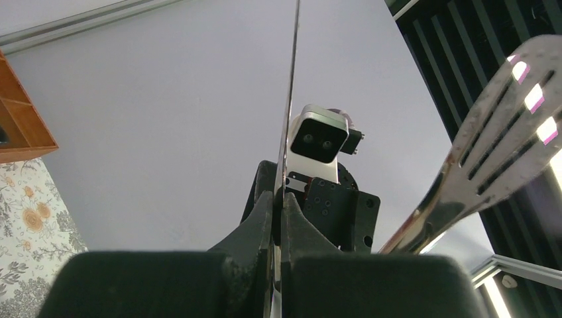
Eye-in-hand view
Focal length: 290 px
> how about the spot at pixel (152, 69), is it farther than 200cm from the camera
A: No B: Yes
A
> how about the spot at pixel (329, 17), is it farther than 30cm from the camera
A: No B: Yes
B
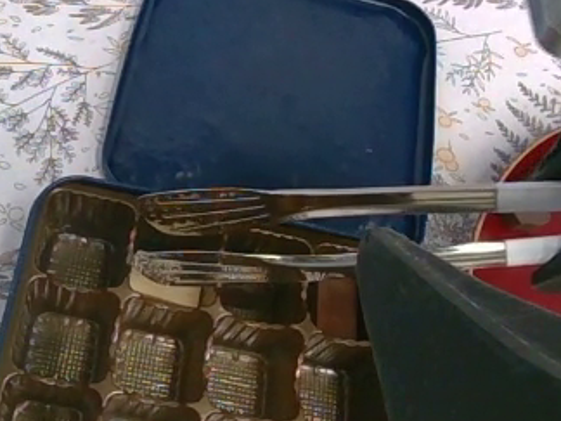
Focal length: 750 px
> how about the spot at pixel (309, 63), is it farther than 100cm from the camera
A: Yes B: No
B
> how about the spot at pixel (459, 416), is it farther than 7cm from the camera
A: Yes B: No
A
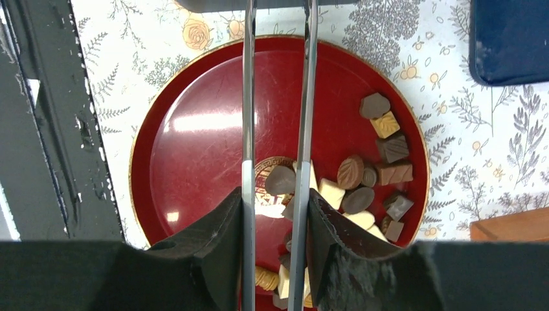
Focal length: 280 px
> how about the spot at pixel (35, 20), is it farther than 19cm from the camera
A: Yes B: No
A
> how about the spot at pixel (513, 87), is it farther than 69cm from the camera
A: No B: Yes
A
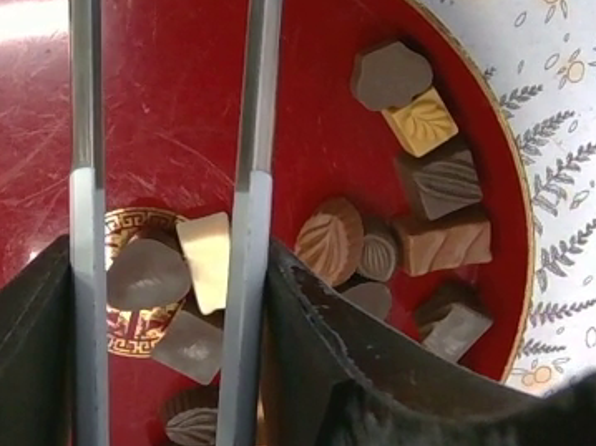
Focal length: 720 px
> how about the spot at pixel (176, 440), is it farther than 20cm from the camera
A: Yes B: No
A
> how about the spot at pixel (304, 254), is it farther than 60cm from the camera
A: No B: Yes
A
